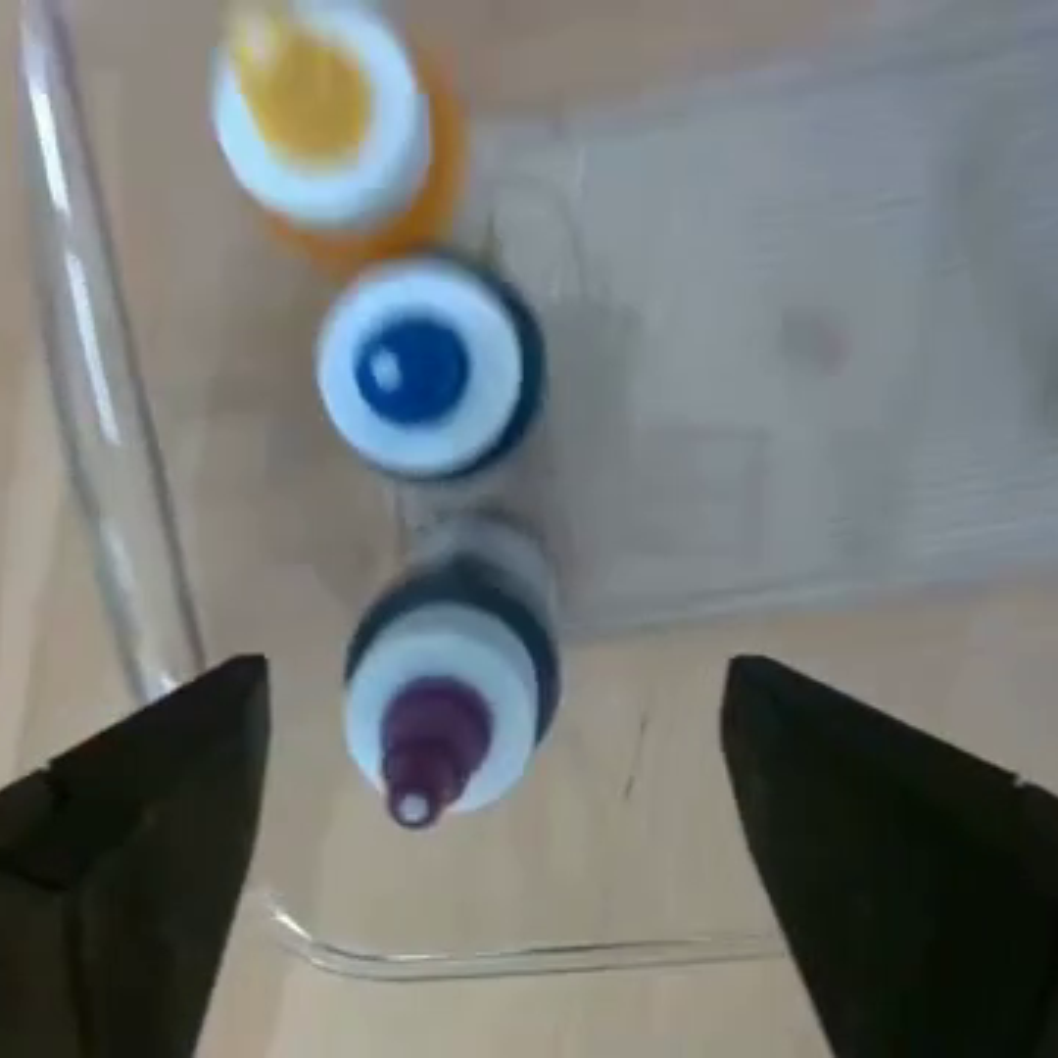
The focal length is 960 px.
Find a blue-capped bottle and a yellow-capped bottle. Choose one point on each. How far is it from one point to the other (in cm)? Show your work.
Blue-capped bottle: pixel (427, 357), depth ≈ 12.4 cm
Yellow-capped bottle: pixel (336, 119), depth ≈ 11.5 cm
Difference across the image ≈ 3.0 cm
Depth difference = 12.4 - 11.5 = 0.9 cm
Distance = √(difference across the image² + depth difference²) = √(3.0² + 0.9²) = 3.1 cm
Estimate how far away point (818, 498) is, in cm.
21.5
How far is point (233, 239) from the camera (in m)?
0.222
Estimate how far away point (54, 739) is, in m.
0.248
